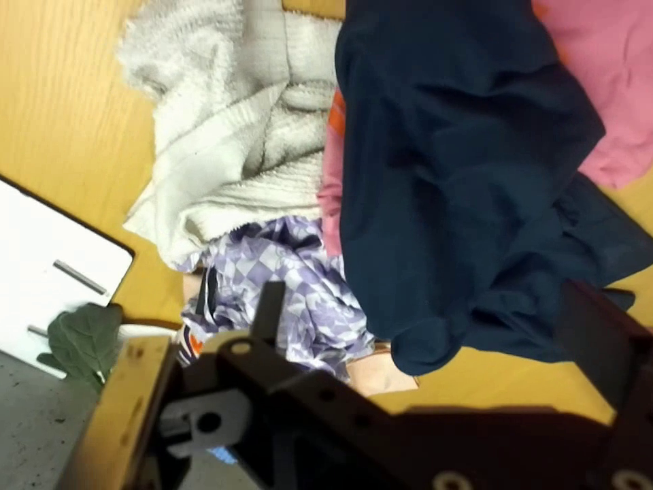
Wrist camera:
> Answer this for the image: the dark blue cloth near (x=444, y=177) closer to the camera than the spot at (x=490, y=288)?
yes
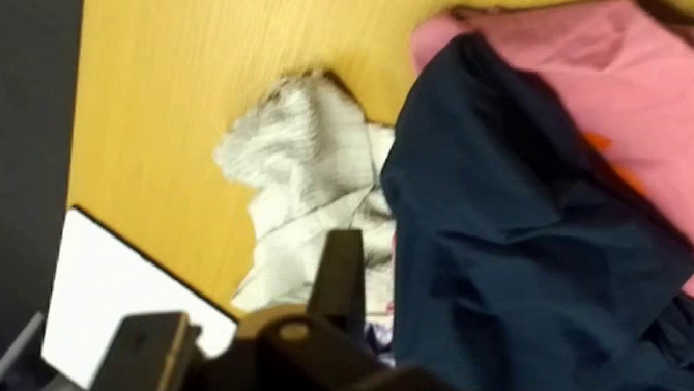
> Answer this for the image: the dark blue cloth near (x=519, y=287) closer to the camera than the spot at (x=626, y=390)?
yes
